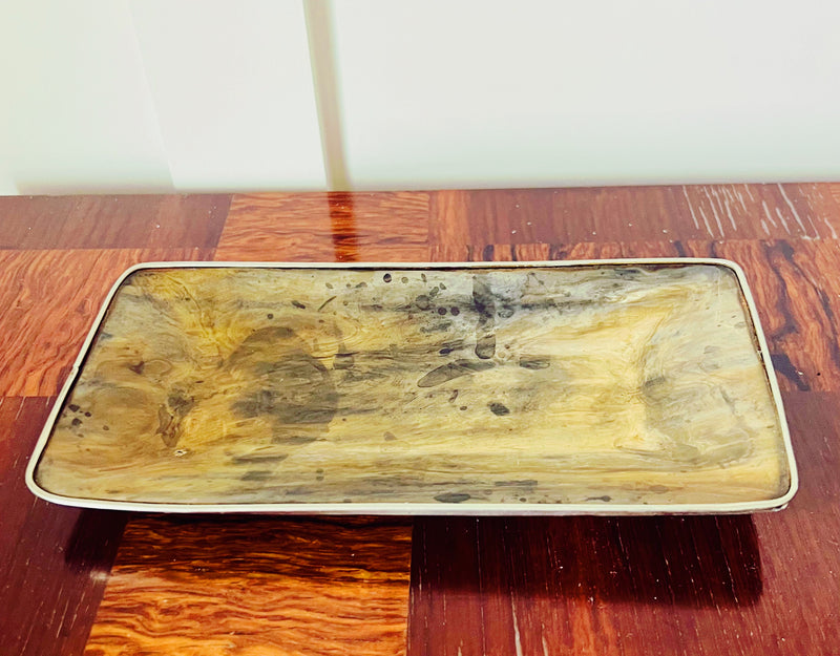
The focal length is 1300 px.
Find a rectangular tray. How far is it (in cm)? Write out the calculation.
Position in the image: (420, 389)
Edge pixels: (58, 400), (777, 389)
Size in pixels = sqrt((777 - 58)**2 + (400 - 389)**2) = 719 px
Real size ~ 31.5 cm
Depth = focal length * real size / size in pixels = 1300 * 31.5 / 719 = 57.0 cm
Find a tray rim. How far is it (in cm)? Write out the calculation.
Position in the image: (424, 509)
Edge pixels: (51, 409), (781, 409)
Size in pixels = 781 - 51 = 730 px
Real size ~ 27.6 cm
Depth = focal length * real size / size in pixels = 1300 * 27.6 / 730 = 49.2 cm
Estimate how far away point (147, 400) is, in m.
0.57
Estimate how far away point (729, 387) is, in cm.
54.8
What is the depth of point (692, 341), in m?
0.57
